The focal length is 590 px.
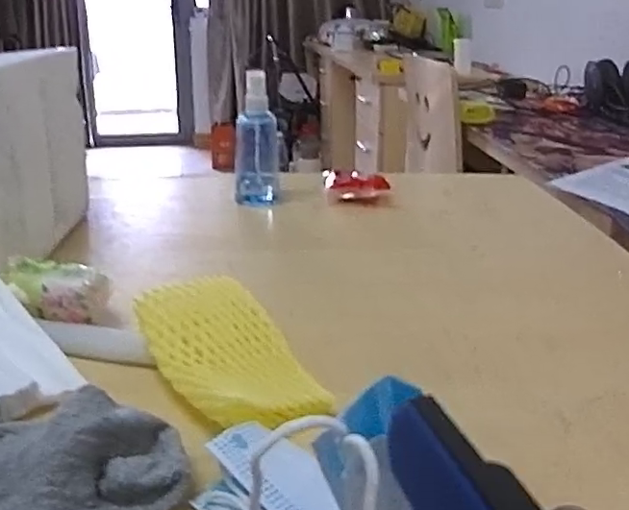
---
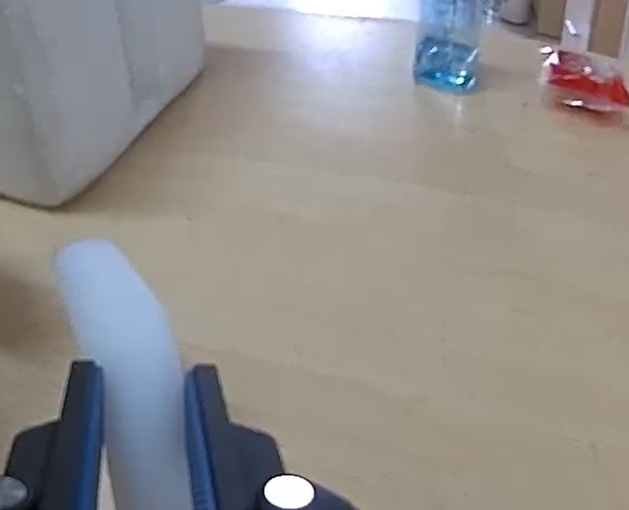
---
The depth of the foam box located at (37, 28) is 22.4 cm.
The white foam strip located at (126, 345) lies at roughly 12.0 cm from the camera.
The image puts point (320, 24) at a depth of 44.2 cm.
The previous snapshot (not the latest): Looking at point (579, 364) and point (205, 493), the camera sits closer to point (205, 493).
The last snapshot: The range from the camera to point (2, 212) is 27.3 cm.
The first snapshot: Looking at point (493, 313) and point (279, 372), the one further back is point (493, 313).
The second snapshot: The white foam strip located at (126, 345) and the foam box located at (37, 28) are 17.7 cm apart.
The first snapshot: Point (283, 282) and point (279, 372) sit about 13.0 cm from each other.
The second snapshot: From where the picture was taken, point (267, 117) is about 33.8 cm away.
